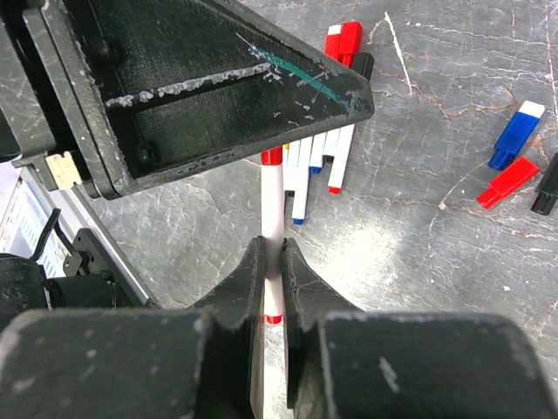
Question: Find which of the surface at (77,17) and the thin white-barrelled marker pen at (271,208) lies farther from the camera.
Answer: the thin white-barrelled marker pen at (271,208)

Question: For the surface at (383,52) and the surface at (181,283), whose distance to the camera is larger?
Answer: the surface at (181,283)

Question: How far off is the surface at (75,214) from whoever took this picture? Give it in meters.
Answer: 0.449 m

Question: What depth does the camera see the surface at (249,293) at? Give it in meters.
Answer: 0.086 m

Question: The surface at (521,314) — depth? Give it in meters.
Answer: 0.195 m

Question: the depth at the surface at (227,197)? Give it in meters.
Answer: 0.317 m

